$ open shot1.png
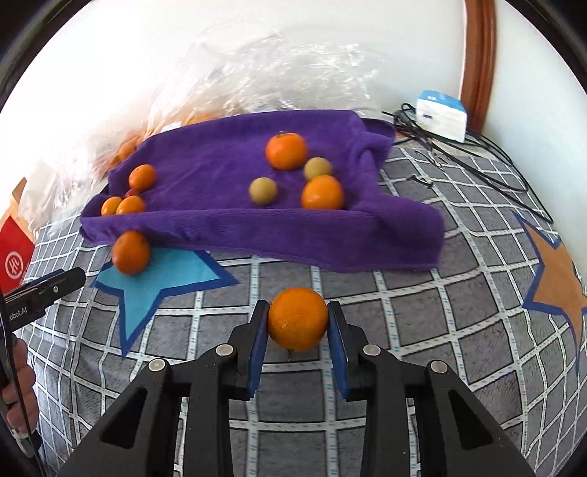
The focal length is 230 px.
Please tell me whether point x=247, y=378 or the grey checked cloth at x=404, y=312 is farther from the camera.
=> grey checked cloth at x=404, y=312
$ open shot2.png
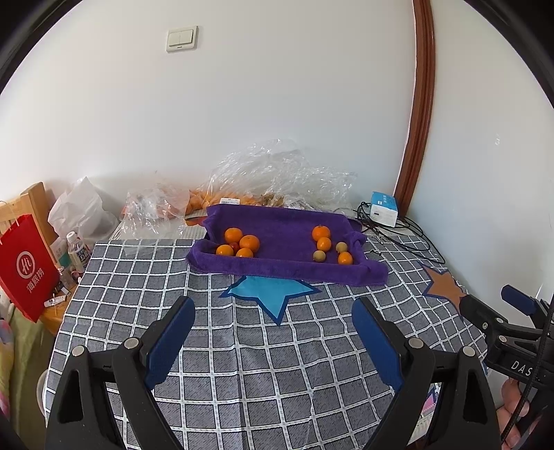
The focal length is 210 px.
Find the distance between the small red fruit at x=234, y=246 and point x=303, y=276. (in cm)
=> 14.6
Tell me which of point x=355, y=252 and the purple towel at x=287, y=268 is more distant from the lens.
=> point x=355, y=252
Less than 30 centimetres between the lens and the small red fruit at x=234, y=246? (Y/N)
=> N
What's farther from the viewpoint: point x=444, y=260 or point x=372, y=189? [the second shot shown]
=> point x=372, y=189
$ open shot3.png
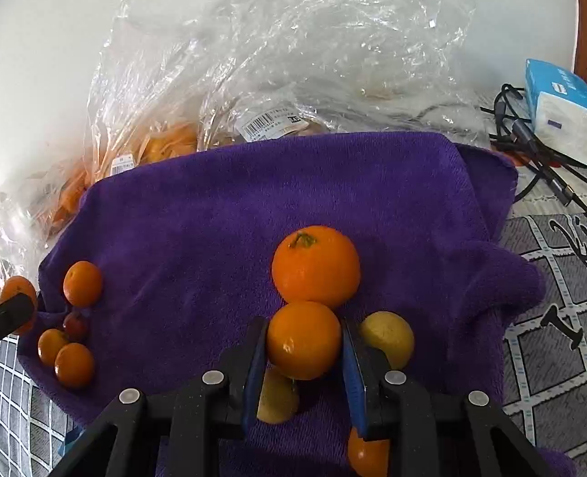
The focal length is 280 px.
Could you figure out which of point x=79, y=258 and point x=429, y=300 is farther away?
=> point x=79, y=258
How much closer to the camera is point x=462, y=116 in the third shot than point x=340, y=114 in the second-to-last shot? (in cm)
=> 35.5
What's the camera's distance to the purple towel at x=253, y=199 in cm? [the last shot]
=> 20.0
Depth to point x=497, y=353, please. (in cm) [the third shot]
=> 7.7
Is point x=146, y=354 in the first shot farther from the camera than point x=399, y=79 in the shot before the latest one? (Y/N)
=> N
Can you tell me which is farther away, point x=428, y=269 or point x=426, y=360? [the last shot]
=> point x=428, y=269
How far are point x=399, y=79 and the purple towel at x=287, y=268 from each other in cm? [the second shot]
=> 74.0
